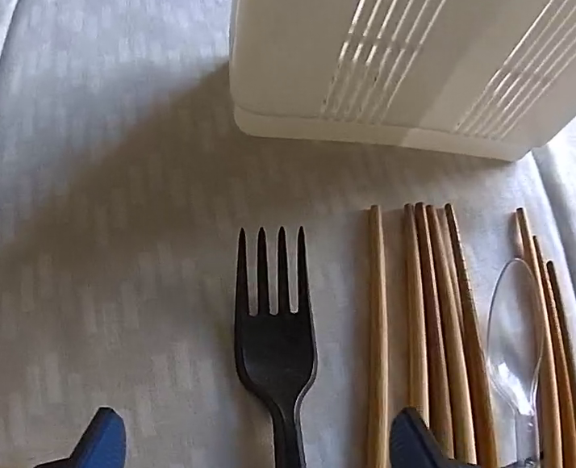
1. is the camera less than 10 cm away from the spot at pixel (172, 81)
no
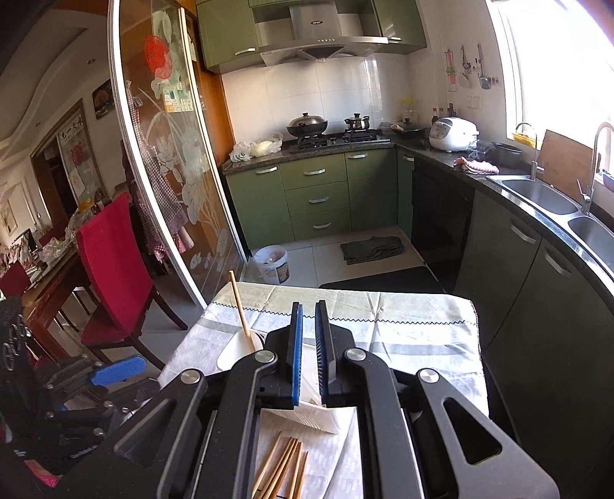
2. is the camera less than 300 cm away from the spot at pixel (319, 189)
yes
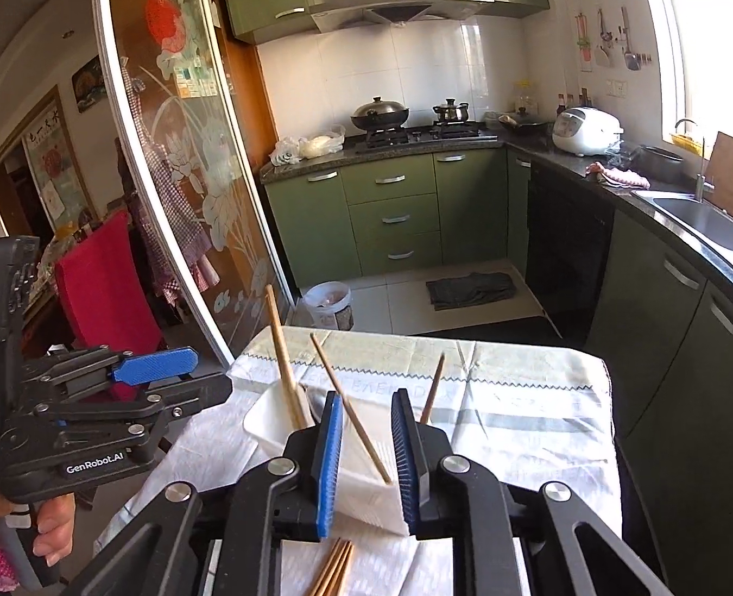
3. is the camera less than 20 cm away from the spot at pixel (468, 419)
no
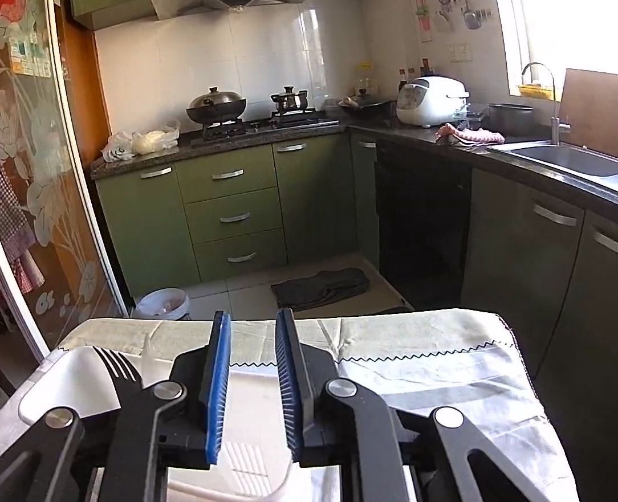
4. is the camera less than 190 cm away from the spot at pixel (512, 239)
yes
